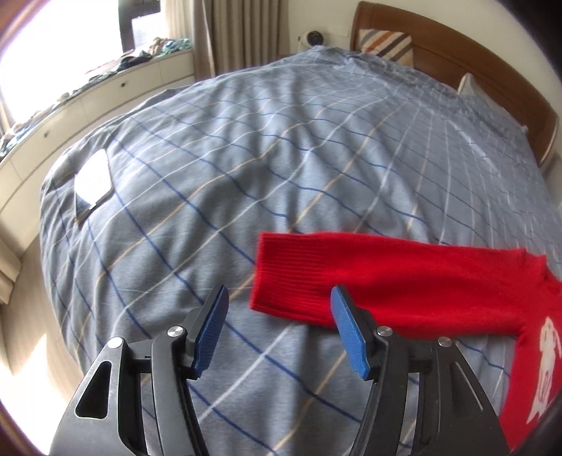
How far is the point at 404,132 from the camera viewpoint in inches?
12.68

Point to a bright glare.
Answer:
(91,182)

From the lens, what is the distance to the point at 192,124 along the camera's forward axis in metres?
0.293

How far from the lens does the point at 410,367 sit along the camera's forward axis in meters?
0.055

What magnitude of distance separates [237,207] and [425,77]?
1.284 m

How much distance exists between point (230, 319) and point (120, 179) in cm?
22.4

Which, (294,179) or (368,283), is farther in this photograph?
(294,179)

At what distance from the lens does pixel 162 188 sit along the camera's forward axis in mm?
200

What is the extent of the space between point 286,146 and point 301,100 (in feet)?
0.592

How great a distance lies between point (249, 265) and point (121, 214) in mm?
145

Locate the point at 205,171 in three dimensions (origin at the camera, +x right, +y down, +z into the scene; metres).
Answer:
(-0.077, -0.067, 0.218)

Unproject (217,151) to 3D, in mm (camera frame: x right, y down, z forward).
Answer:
(-74, -101, 246)

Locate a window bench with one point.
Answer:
[72, 105]

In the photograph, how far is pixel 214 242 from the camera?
17.5cm

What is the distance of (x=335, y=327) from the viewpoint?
13.7 cm

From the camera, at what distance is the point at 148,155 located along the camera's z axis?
9.37 inches

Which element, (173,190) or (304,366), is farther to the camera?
(173,190)

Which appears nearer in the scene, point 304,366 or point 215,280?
point 304,366

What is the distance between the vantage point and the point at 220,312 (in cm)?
9.2
